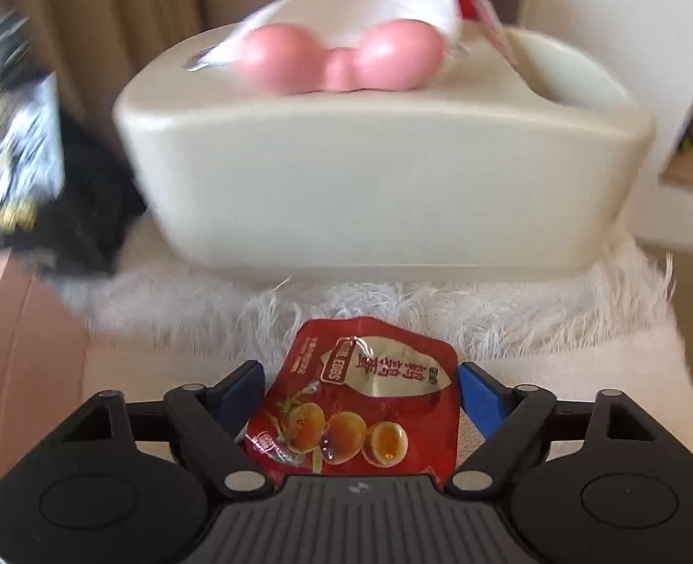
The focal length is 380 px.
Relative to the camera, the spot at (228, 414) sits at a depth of 98 millimeters.
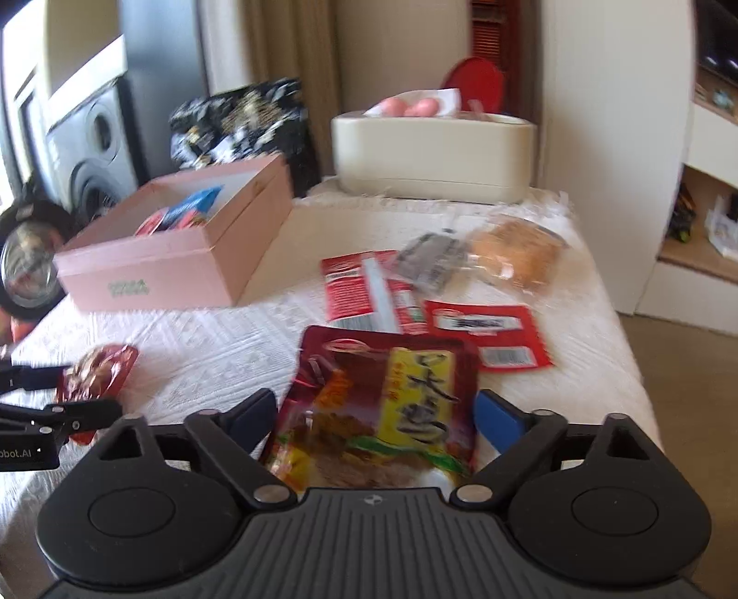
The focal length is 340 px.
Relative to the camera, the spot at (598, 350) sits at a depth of 187 millimeters.
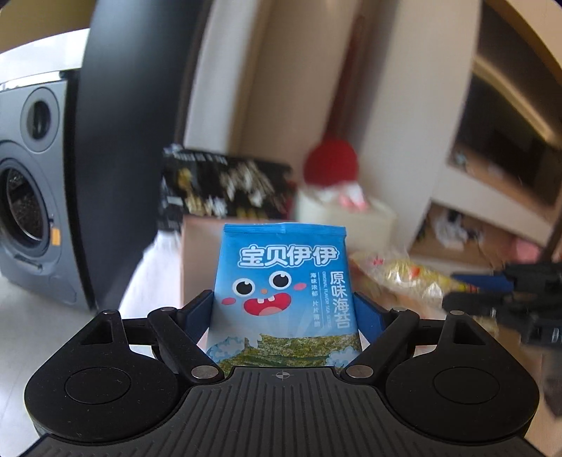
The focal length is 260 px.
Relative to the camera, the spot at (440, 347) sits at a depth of 65 millimeters.
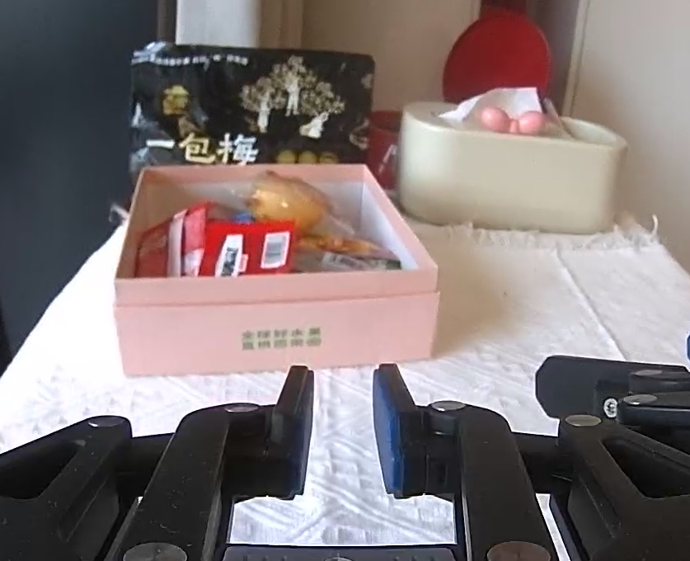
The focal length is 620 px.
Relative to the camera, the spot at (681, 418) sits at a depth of 112 millimeters.
